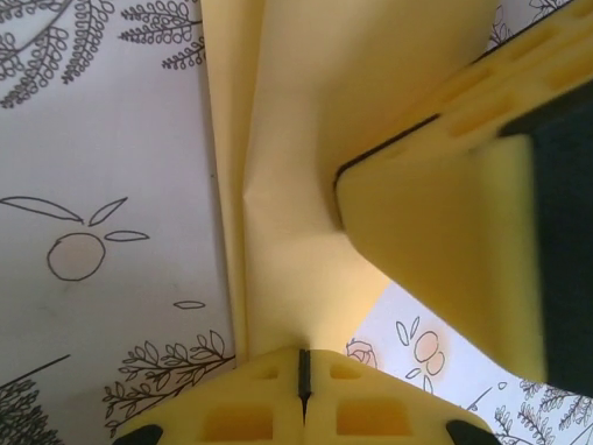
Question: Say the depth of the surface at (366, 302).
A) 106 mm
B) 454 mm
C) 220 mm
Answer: A)

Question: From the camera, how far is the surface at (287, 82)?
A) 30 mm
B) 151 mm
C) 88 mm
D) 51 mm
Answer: C)

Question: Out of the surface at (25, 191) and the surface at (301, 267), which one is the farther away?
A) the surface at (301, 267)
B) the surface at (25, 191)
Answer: A)

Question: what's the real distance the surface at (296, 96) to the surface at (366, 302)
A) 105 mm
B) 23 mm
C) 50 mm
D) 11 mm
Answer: C)

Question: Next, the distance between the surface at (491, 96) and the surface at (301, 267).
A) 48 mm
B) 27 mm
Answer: A)

